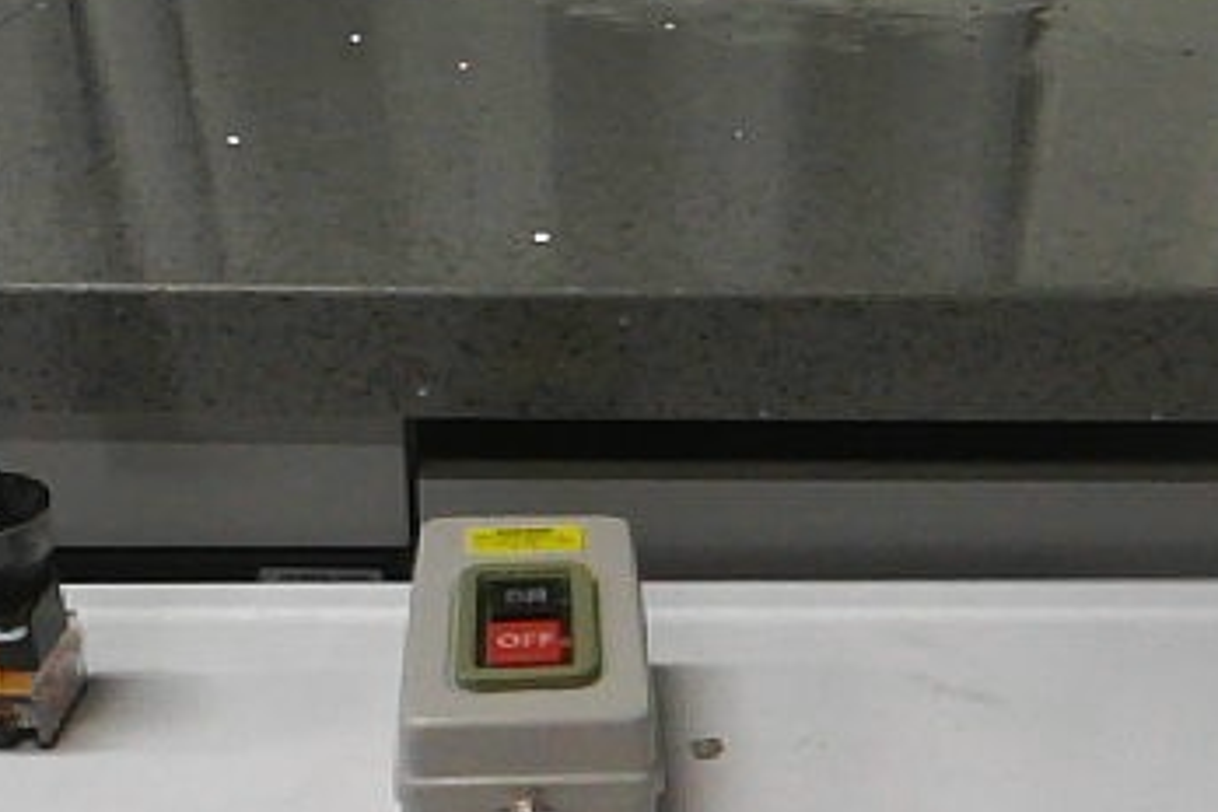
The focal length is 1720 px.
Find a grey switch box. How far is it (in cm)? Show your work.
Pixel: (526, 708)
Edges: (402, 708), (657, 702)
Apparent size = √((657 - 402)² + (708 - 702)²) = 255 px
Actual size ≈ 5.6 cm
Depth = focal length × actual size / apparent size = 1720 × 5.6 / 255 = 37.8 cm
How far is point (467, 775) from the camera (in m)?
0.379
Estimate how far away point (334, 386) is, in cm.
49.4
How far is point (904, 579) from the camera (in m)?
0.536
